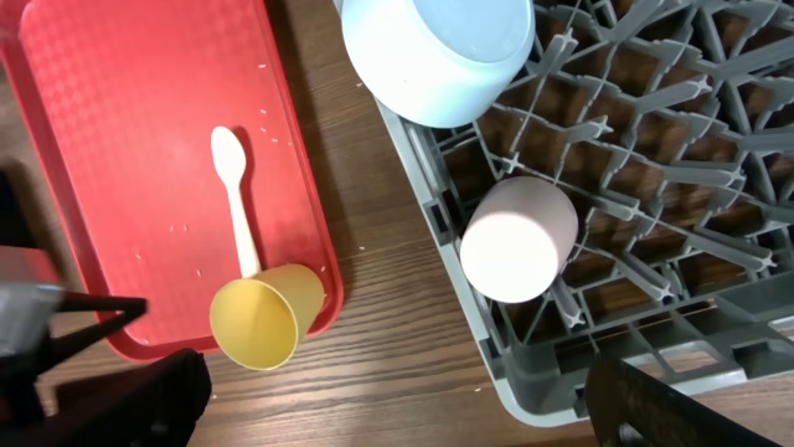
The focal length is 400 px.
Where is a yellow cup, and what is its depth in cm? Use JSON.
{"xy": [266, 306], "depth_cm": 37.6}
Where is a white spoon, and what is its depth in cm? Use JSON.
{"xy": [227, 148], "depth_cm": 37.3}
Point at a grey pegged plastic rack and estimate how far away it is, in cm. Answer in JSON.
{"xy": [663, 148], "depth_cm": 30.2}
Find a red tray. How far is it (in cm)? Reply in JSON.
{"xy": [139, 72], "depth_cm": 39.2}
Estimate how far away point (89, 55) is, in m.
0.403
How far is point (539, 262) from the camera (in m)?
0.228
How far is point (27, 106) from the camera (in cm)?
42.0
